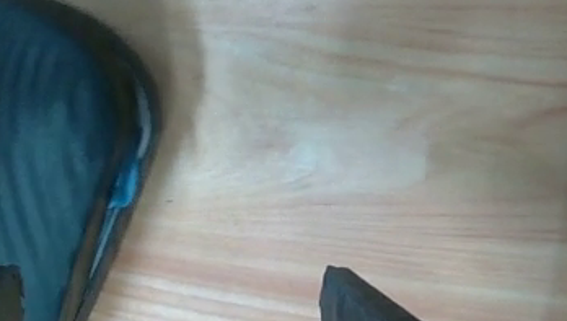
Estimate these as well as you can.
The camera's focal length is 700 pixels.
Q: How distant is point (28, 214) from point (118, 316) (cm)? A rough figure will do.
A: around 7 centimeters
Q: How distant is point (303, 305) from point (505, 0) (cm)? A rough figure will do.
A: around 10 centimeters
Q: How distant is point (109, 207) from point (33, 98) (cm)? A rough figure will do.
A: around 4 centimeters
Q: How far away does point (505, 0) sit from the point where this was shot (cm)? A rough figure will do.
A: around 15 centimeters
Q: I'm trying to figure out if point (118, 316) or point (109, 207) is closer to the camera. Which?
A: point (109, 207)
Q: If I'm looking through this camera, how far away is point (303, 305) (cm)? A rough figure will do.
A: around 20 centimeters
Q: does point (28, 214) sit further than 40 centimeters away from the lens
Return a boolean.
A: false
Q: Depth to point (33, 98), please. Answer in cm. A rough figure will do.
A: around 17 centimeters
